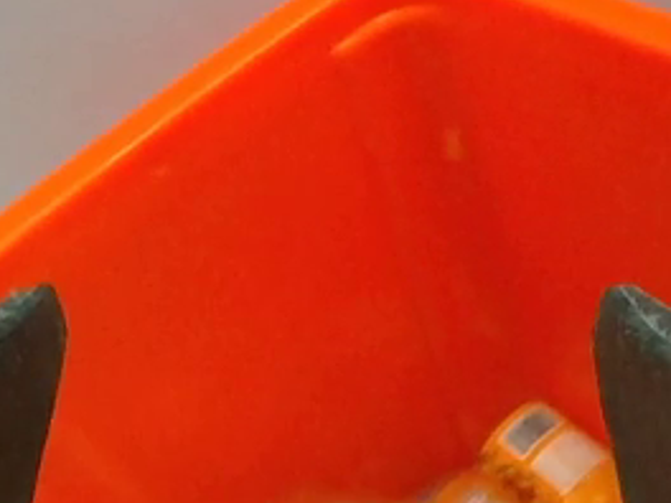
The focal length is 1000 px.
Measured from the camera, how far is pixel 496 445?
55.2 centimetres

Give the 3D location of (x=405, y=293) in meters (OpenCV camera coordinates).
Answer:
(0.035, 0.020, 0.499)

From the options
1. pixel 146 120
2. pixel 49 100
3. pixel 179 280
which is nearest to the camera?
pixel 146 120

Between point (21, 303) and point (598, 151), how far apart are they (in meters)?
0.295

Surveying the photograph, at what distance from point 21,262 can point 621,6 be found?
0.235 meters

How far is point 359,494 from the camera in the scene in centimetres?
53.7

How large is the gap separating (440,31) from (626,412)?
307 millimetres

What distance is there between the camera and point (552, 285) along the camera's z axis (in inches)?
19.15

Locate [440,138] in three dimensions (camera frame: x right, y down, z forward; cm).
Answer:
(4.9, -5.3, 46.3)

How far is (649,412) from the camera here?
122 millimetres

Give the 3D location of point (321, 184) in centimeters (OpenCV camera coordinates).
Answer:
(-0.6, -3.0, 43.7)

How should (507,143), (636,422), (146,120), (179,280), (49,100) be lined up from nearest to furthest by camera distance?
1. (636,422)
2. (146,120)
3. (179,280)
4. (507,143)
5. (49,100)

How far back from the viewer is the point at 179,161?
38.5cm

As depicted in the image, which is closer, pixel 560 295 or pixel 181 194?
pixel 181 194

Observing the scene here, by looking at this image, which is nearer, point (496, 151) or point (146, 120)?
point (146, 120)

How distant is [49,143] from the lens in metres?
0.487

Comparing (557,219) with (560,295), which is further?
(560,295)

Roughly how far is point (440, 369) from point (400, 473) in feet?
0.209

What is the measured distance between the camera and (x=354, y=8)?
0.410m

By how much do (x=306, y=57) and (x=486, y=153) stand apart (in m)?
0.102

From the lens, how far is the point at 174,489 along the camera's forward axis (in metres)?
0.448

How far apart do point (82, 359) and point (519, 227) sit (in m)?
0.210

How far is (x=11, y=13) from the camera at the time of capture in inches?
17.08
